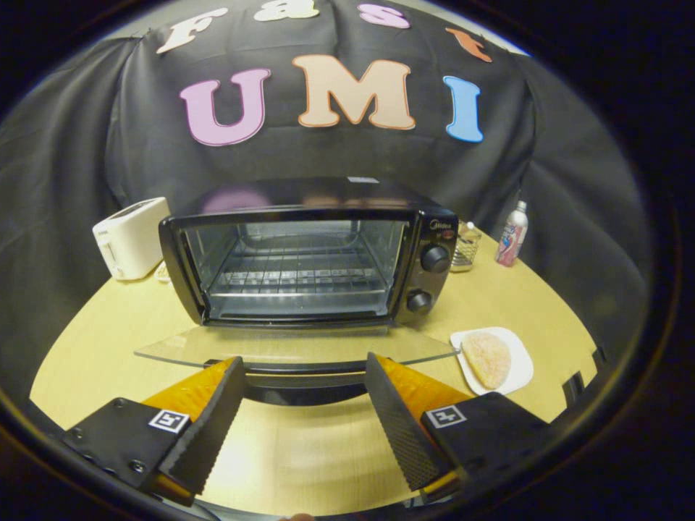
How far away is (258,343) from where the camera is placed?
0.275 metres

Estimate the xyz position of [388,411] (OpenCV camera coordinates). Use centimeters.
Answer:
(2.3, 8.0, 8.9)

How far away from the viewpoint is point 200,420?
56mm

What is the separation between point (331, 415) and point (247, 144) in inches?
28.56

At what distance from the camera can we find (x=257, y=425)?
178mm

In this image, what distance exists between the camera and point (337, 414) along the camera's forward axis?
0.204 meters

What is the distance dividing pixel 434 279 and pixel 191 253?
280 millimetres

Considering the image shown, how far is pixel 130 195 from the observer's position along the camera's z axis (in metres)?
0.543

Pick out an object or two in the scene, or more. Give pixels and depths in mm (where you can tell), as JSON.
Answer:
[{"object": "white toaster", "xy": [128, 237], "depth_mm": 320}, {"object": "food", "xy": [488, 358], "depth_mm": 260}, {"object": "black toaster oven", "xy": [310, 253]}, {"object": "small clear holder", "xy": [465, 247]}, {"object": "wire rack", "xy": [296, 278]}, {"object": "small bottle", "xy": [512, 234]}]

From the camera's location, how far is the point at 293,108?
0.514 metres

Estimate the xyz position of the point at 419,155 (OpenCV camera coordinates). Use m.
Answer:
(0.237, -0.370, 0.651)

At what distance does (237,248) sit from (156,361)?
24.9cm

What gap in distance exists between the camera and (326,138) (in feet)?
1.917

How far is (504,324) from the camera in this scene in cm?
33.6

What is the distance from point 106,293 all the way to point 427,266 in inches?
23.91

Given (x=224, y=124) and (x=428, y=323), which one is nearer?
(x=428, y=323)

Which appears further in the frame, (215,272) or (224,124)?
(224,124)
